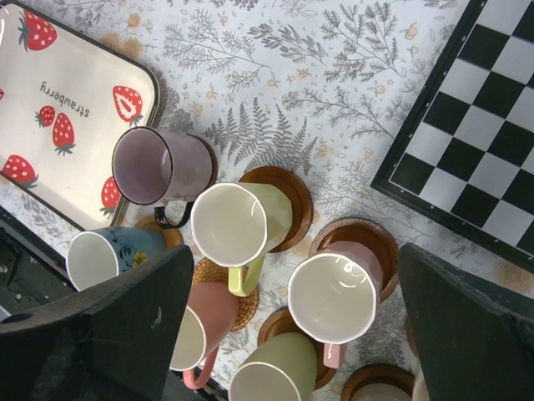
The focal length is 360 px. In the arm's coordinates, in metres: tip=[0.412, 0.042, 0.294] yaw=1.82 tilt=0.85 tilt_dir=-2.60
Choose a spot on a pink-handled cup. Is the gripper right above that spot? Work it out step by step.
Pink-handled cup: at (336, 279)
Going straight down, the gripper lands at: (374, 203)
Error right in the picture ≈ -0.032 m
Error up in the picture ≈ -0.077 m
Picture right, in the arm's axes = (cos(yaw), sin(yaw)) = (cos(1.82), sin(1.82)) = (-0.247, 0.969)
Picture up, in the arm's axes = (-sin(yaw), cos(yaw)) = (-0.969, -0.247)
Move = error right × picture right + error up × picture up = -0.032 × (-0.247, 0.969) + (-0.077) × (-0.969, -0.247) = (0.083, -0.012) m
New position = tip + move = (0.412, 0.042) + (0.083, -0.012) = (0.495, 0.030) m
Distance to move = √(0.083² + (-0.012)²) = 0.084 m
Lined up (within 0.02 m)? 0.084 ≥ 0.02, so no
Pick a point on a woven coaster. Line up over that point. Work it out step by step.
Woven coaster: at (209, 271)
Going straight down, the gripper lands at: (374, 203)
Error right in the picture ≈ -0.222 m
Error up in the picture ≈ -0.096 m
Picture right, in the arm's axes = (cos(yaw), sin(yaw)) = (cos(1.82), sin(1.82)) = (-0.247, 0.969)
Picture up, in the arm's axes = (-sin(yaw), cos(yaw)) = (-0.969, -0.247)
Move = error right × picture right + error up × picture up = -0.222 × (-0.247, 0.969) + (-0.096) × (-0.969, -0.247) = (0.148, -0.191) m
New position = tip + move = (0.412, 0.042) + (0.148, -0.191) = (0.560, -0.149) m
Distance to move = √(0.148² + (-0.191)²) = 0.242 m
Lined up before the move (within 0.02 m)? 0.242 ≥ 0.02, so no
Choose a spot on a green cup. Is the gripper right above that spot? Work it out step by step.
Green cup: at (279, 365)
Going straight down, the gripper lands at: (374, 203)
Error right in the picture ≈ -0.080 m
Error up in the picture ≈ -0.157 m
Picture right, in the arm's axes = (cos(yaw), sin(yaw)) = (cos(1.82), sin(1.82)) = (-0.247, 0.969)
Picture up, in the arm's axes = (-sin(yaw), cos(yaw)) = (-0.969, -0.247)
Move = error right × picture right + error up × picture up = -0.080 × (-0.247, 0.969) + (-0.157) × (-0.969, -0.247) = (0.172, -0.039) m
New position = tip + move = (0.412, 0.042) + (0.172, -0.039) = (0.584, 0.003) m
Distance to move = √(0.172² + (-0.039)²) = 0.176 m
Lined up (within 0.02 m)? 0.176 ≥ 0.02, so no
